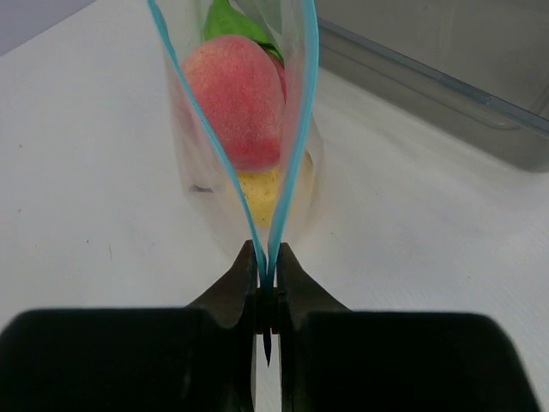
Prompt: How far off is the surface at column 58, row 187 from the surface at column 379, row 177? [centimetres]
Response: around 35 cm

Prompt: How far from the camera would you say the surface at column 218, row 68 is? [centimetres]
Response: around 18 cm

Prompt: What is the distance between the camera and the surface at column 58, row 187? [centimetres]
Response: around 37 cm

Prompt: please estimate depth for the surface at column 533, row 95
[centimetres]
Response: around 30 cm

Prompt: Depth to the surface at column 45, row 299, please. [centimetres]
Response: around 32 cm

